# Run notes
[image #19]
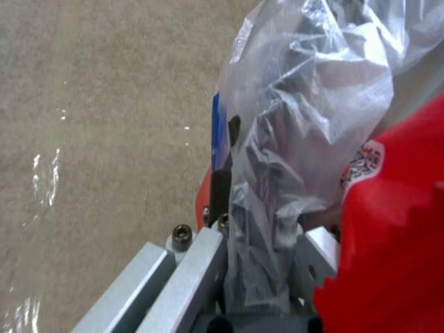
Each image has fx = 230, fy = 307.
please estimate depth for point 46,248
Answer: About 0.372 metres.
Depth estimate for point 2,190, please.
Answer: About 0.386 metres.
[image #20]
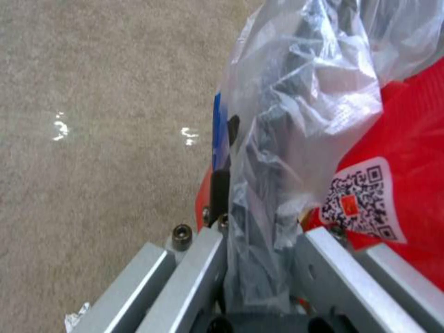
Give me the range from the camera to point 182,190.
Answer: About 0.420 metres.
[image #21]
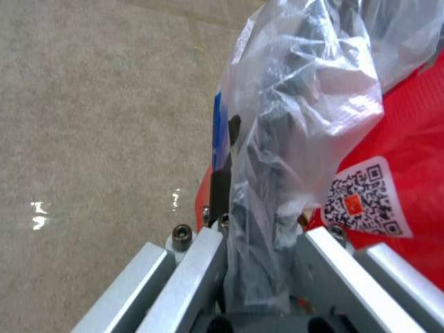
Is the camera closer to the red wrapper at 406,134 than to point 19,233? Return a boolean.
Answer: True
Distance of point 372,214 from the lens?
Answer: About 0.098 metres.
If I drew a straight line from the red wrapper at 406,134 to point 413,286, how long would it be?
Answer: About 0.044 metres.
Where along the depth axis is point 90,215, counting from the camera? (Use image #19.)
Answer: About 0.418 metres.
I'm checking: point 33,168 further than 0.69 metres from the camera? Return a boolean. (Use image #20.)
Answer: False
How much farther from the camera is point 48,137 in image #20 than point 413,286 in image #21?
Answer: 0.304 metres.
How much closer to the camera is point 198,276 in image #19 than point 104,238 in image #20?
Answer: 0.274 metres.
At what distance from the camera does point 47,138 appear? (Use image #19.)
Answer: About 0.450 metres.
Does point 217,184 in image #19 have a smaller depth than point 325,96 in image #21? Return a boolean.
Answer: False
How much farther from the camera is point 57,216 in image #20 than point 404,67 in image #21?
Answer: 0.242 metres.
